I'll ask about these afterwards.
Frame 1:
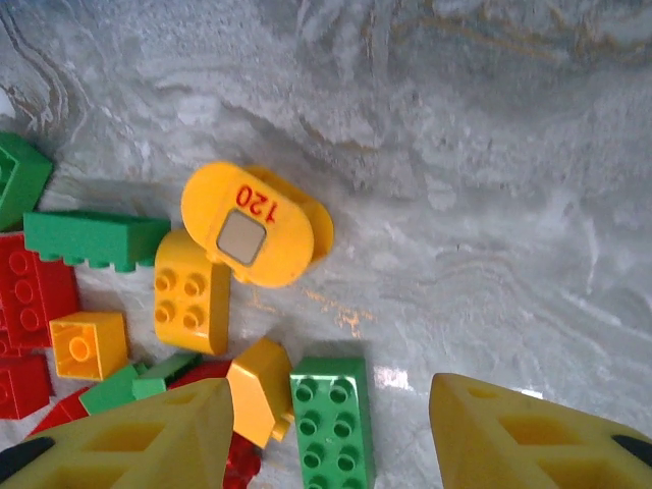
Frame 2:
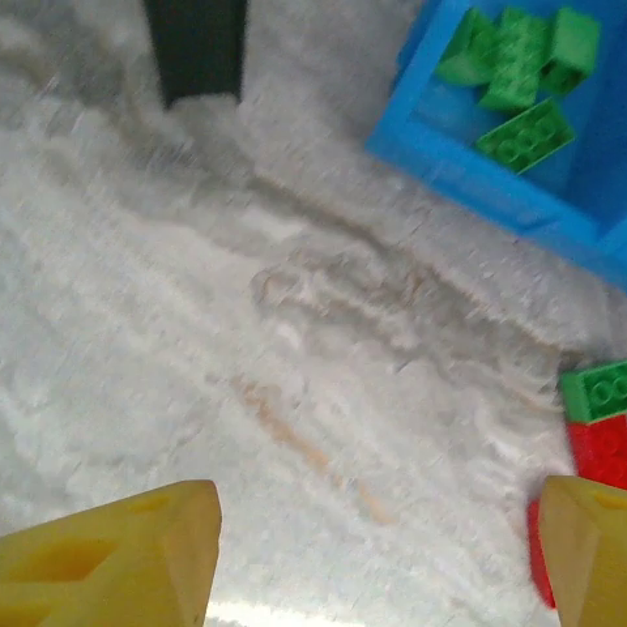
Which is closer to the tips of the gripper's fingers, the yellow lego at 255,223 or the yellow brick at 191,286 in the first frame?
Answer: the yellow lego
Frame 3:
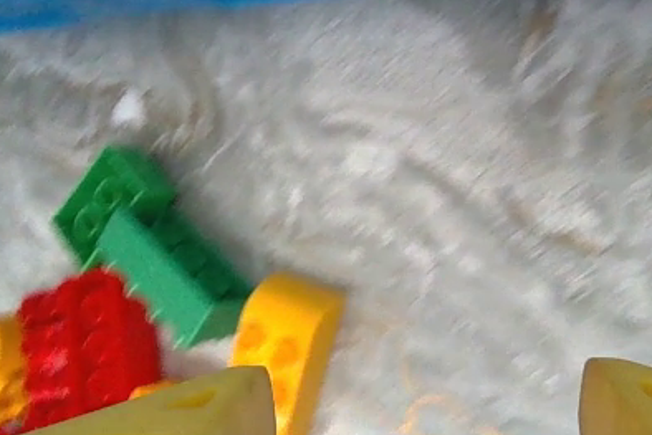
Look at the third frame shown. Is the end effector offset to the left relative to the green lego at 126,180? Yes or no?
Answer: no
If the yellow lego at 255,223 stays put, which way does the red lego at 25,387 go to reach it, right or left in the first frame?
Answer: right
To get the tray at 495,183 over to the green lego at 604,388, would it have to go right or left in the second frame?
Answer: right
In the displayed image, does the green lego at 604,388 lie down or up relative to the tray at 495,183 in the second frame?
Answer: down
